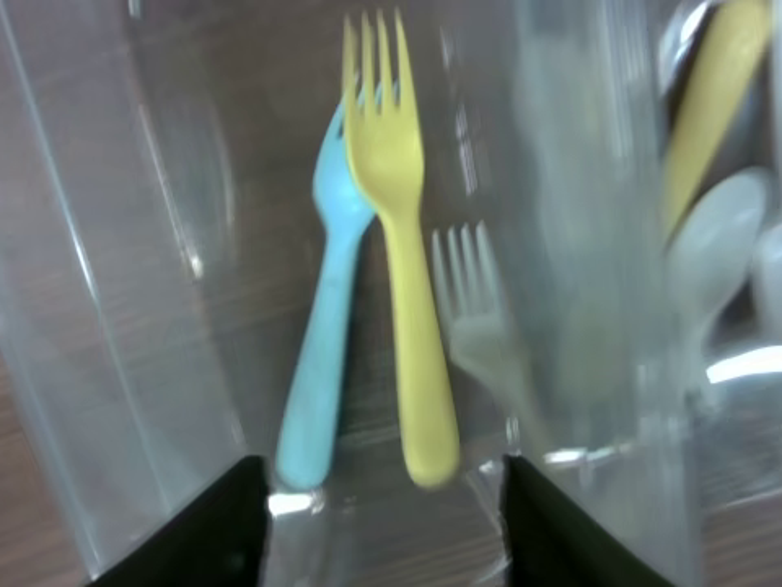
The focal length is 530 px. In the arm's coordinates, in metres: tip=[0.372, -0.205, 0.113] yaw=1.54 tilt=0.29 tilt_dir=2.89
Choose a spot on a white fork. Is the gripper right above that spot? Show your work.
White fork: at (483, 341)
Going straight down, the gripper lands at: (366, 327)
Gap right in the picture ≈ 0.046 m
Gap up in the picture ≈ -0.005 m
Picture right, in the arm's axes = (cos(yaw), sin(yaw)) = (cos(1.54), sin(1.54)) = (0.031, 1.000)
Picture up, in the arm's axes = (-sin(yaw), cos(yaw)) = (-1.000, 0.031)
Move = gap right * picture right + gap up * picture up = 0.046 * (0.031, 1.000) + (-0.005) * (-1.000, 0.031) = (0.006, 0.046) m
Target = tip + move = (0.372, -0.205) + (0.006, 0.046) = (0.378, -0.159) m
Length of the move = sqrt(0.006^2 + 0.046^2) = 0.046 m
Lined up (within 0.02 m)? 0.046 >= 0.02, so no
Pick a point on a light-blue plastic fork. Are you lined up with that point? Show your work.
Light-blue plastic fork: at (307, 434)
Going straight down, the gripper lands at: (366, 327)
Gap right in the picture ≈ -0.024 m
Gap up in the picture ≈ -0.044 m
Picture right, in the arm's axes = (cos(yaw), sin(yaw)) = (cos(1.54), sin(1.54)) = (0.031, 1.000)
Picture up, in the arm's axes = (-sin(yaw), cos(yaw)) = (-1.000, 0.031)
Move = gap right * picture right + gap up * picture up = -0.024 * (0.031, 1.000) + (-0.044) * (-1.000, 0.031) = (0.043, -0.025) m
Target = tip + move = (0.372, -0.205) + (0.043, -0.025) = (0.415, -0.230) m
Length of the move = sqrt(0.043^2 + (-0.025)^2) = 0.050 m
Lined up (within 0.02 m)? 0.050 >= 0.02, so no
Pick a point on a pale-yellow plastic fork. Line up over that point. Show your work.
Pale-yellow plastic fork: at (382, 127)
Going straight down, the gripper lands at: (366, 327)
Gap right in the picture ≈ 0.005 m
Gap up in the picture ≈ 0.075 m
Picture right, in the arm's axes = (cos(yaw), sin(yaw)) = (cos(1.54), sin(1.54)) = (0.031, 1.000)
Picture up, in the arm's axes = (-sin(yaw), cos(yaw)) = (-1.000, 0.031)
Move = gap right * picture right + gap up * picture up = 0.005 * (0.031, 1.000) + 0.075 * (-1.000, 0.031) = (-0.075, 0.007) m
Target = tip + move = (0.372, -0.205) + (-0.075, 0.007) = (0.297, -0.198) m
Length of the move = sqrt((-0.075)^2 + 0.007^2) = 0.075 m
Lined up already (within 0.02 m)? 0.075 >= 0.02, so no
